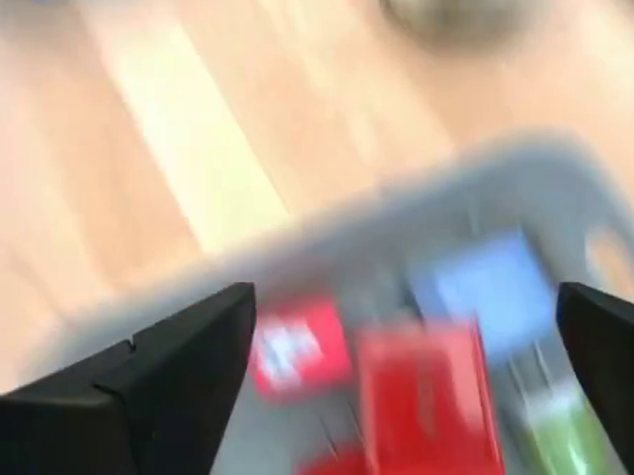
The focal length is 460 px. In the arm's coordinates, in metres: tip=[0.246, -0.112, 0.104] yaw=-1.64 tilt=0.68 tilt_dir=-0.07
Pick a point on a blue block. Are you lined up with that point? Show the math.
Blue block: at (487, 285)
Spot straight below the gripper: (385, 335)
Offset right in the picture ≈ 0.041 m
Offset up in the picture ≈ 0.018 m
Picture right, in the arm's axes = (cos(yaw), sin(yaw)) = (cos(-1.64), sin(-1.64)) = (-0.069, -0.998)
Picture up, in the arm's axes = (-sin(yaw), cos(yaw)) = (0.998, -0.069)
Move = offset right × picture right + offset up × picture up = 0.041 × (-0.069, -0.998) + 0.018 × (0.998, -0.069) = (0.015, -0.042) m
New position = tip + move = (0.246, -0.112) + (0.015, -0.042) = (0.261, -0.154) m
Length of the move = √(0.015² + (-0.042)²) = 0.045 m
Lined up (within 0.02 m)? 0.045 ≥ 0.02, so no
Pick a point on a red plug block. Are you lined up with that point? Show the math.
Red plug block: at (426, 397)
Spot straight below the gripper: (385, 335)
Offset right in the picture ≈ 0.013 m
Offset up in the picture ≈ -0.024 m
Picture right, in the arm's axes = (cos(yaw), sin(yaw)) = (cos(-1.64), sin(-1.64)) = (-0.069, -0.998)
Picture up, in the arm's axes = (-sin(yaw), cos(yaw)) = (0.998, -0.069)
Move = offset right × picture right + offset up × picture up = 0.013 × (-0.069, -0.998) + (-0.024) × (0.998, -0.069) = (-0.025, -0.011) m
New position = tip + move = (0.246, -0.112) + (-0.025, -0.011) = (0.221, -0.123) m
Length of the move = √((-0.025)² + (-0.011)²) = 0.027 m
Lined up (within 0.02 m)? 0.027 ≥ 0.02, so no
